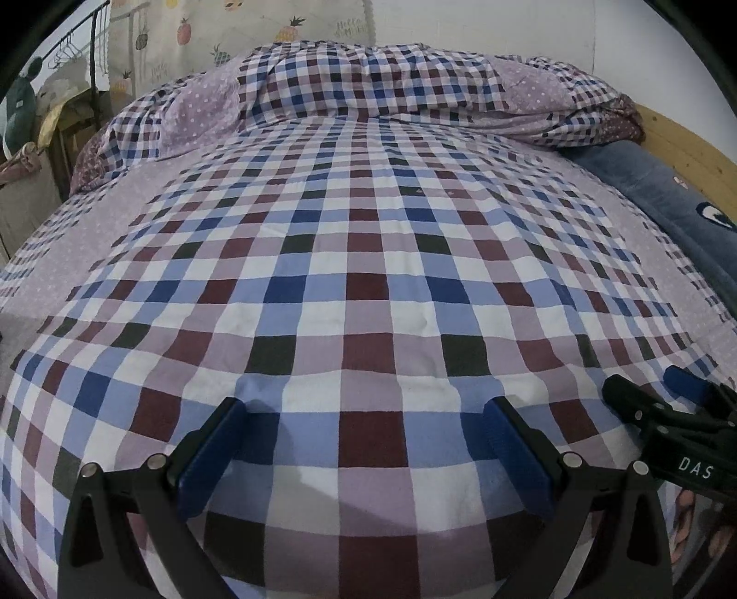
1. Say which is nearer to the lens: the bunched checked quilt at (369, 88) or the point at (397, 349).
point at (397, 349)
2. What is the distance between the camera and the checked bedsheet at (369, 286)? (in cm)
17.5
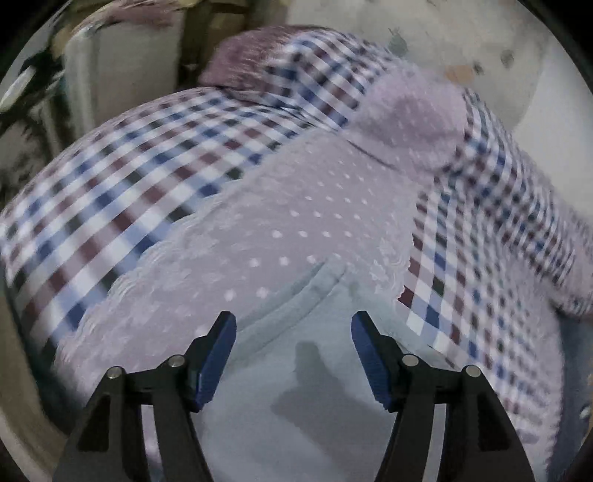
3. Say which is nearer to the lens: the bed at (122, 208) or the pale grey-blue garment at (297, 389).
pale grey-blue garment
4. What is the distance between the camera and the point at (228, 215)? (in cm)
21.2
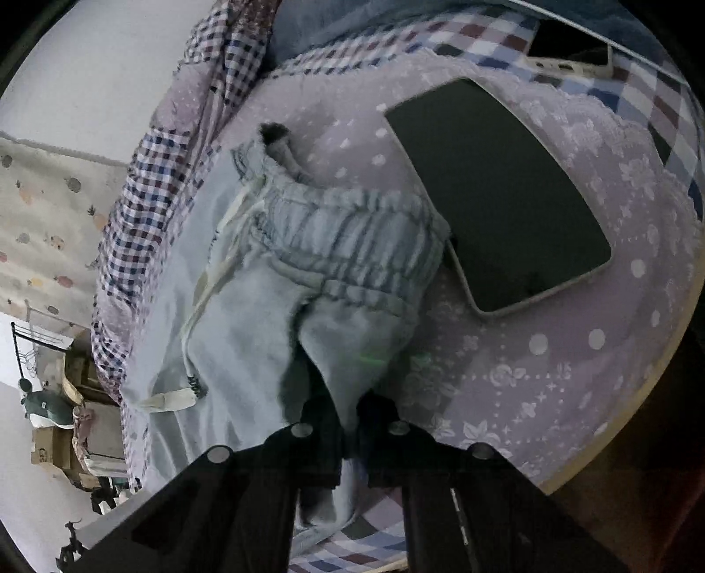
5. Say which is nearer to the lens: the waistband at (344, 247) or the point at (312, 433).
point at (312, 433)
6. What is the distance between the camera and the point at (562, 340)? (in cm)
9.9
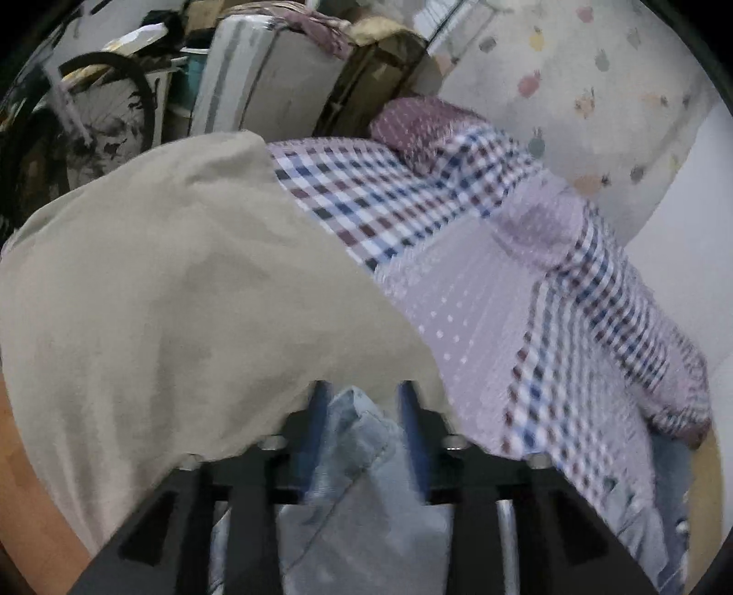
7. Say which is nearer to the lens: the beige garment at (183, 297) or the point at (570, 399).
beige garment at (183, 297)
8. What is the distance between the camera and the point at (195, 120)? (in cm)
74.7
